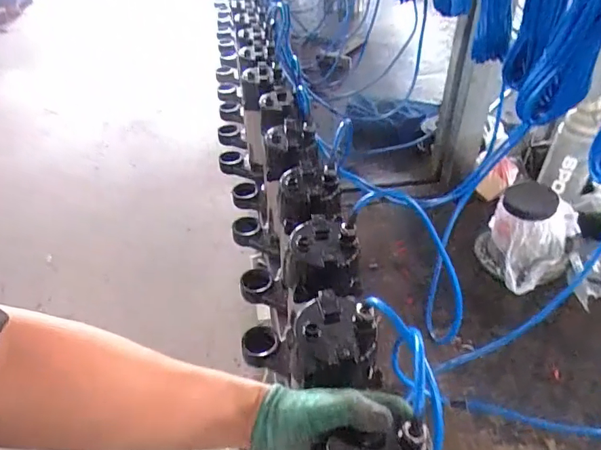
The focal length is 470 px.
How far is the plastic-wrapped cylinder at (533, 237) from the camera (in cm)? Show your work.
Edges: (559, 196), (505, 287)
Real span ≈ 18.2 cm
Span in the image = √((559 - 505)² + (287 - 196)²) = 106 px
Distance from the camera = focal length × real span / span in the image = 470 × 18.2 / 106 = 80.7 cm
